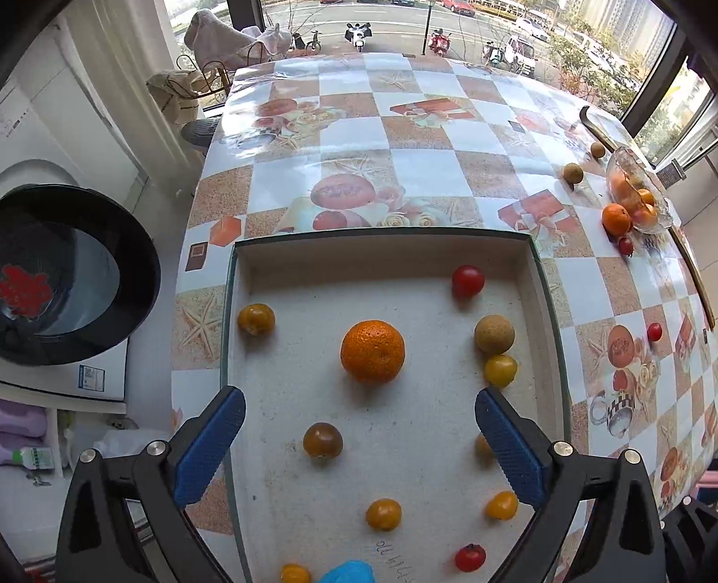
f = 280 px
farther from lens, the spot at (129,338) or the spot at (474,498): the spot at (129,338)
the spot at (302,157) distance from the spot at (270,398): 0.210 metres
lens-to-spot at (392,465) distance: 0.150 metres
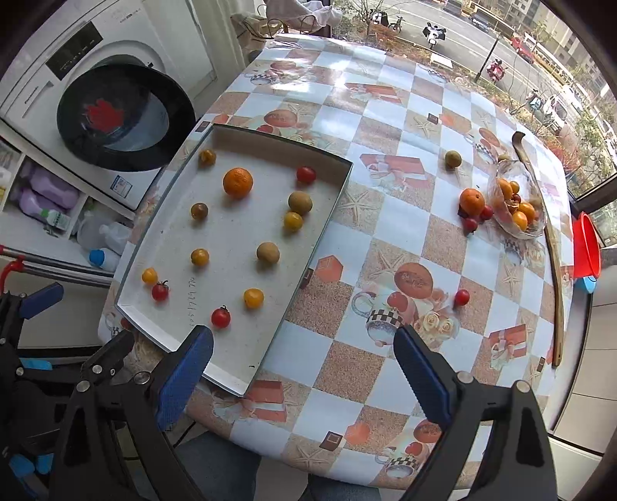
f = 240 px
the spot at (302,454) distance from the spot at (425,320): 0.223 metres
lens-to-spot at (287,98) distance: 0.326 metres
